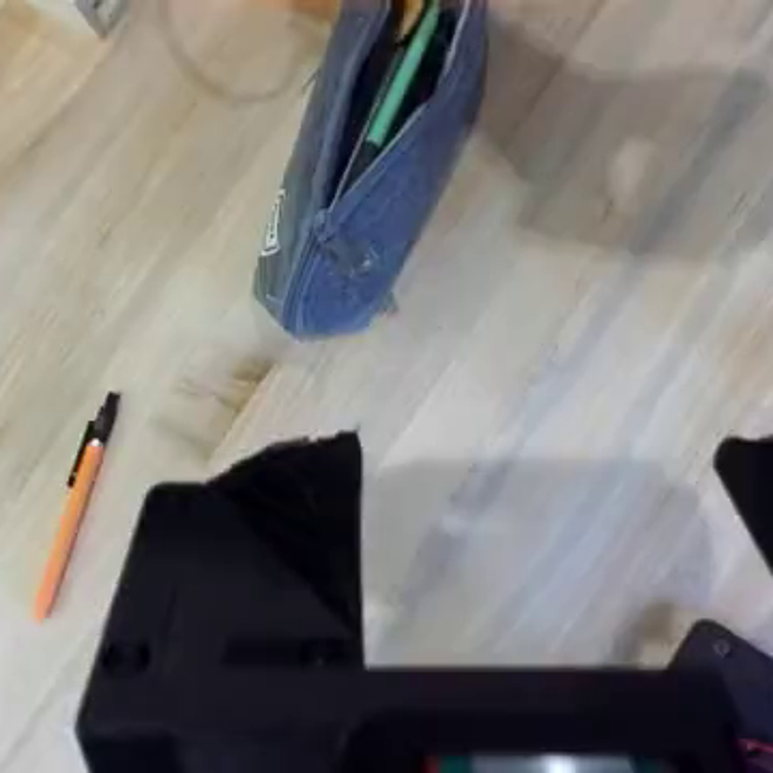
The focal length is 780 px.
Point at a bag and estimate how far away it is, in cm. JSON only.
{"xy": [374, 174], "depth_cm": 41.0}
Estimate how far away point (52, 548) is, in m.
0.480
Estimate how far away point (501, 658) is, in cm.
44.6
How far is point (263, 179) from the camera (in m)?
0.510
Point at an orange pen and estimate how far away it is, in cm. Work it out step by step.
Pixel: (74, 505)
Edges: (36, 617), (112, 390)
Apparent size = sqrt((112 - 36)**2 + (617 - 390)**2) = 239 px
Real size ~ 14.5 cm
Distance = focal length * real size / apparent size = 780 * 14.5 / 239 = 47.3 cm
